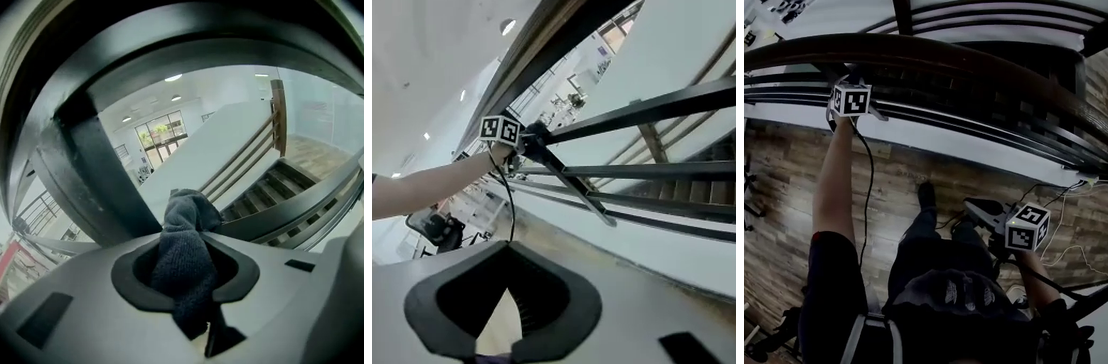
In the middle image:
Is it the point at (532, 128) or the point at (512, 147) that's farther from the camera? the point at (532, 128)
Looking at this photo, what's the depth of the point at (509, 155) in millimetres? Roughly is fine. 441 mm
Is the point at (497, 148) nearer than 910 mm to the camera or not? yep
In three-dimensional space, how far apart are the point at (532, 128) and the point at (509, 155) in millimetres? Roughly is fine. 146 mm
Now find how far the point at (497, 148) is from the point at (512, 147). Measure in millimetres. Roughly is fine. 41 mm
